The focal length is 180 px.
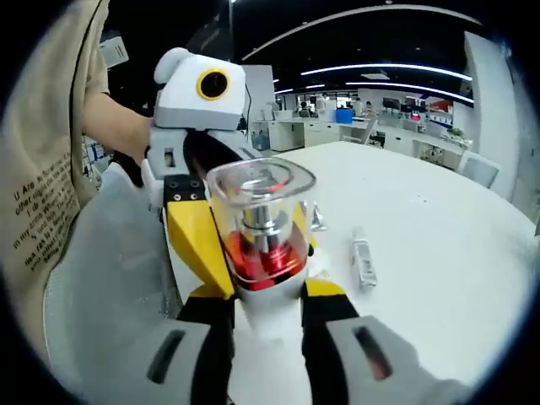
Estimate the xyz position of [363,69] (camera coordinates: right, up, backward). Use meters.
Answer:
(2.925, 4.091, -3.756)

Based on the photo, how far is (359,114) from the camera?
460.8 cm

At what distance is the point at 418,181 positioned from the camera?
0.480m

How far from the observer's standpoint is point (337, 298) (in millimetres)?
80

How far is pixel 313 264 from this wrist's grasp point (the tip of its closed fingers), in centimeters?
15.2

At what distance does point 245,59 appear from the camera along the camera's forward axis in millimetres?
3641

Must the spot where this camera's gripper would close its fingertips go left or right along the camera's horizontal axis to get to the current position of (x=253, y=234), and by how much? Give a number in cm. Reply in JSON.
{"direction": "left", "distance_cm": 1.7}

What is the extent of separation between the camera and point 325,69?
13.251 ft

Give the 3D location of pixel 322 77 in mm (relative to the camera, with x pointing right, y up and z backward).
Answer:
(1830, 4218, -4726)

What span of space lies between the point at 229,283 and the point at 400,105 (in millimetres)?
5964

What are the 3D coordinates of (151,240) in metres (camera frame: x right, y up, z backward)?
(-0.266, -0.089, -0.333)

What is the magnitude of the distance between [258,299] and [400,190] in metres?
0.550

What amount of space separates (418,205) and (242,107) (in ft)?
1.601

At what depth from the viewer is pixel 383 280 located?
0.205 meters

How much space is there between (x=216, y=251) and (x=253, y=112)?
4.747m

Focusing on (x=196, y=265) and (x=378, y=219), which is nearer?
(x=196, y=265)

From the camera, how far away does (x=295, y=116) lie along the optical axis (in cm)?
406.2

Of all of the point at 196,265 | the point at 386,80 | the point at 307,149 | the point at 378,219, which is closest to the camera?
the point at 196,265

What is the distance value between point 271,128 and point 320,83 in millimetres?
3147

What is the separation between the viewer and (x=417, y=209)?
34.0 cm

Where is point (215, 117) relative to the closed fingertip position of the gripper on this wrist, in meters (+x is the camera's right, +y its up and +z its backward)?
(-0.057, 0.128, -0.008)

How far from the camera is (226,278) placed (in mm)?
71

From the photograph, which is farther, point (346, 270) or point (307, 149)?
point (307, 149)

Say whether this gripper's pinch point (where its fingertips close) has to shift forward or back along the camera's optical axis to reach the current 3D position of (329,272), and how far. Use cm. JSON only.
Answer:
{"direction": "forward", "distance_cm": 11.3}

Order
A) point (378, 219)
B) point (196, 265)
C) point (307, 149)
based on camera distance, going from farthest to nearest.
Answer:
1. point (307, 149)
2. point (378, 219)
3. point (196, 265)

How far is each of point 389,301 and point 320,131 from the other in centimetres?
293.3
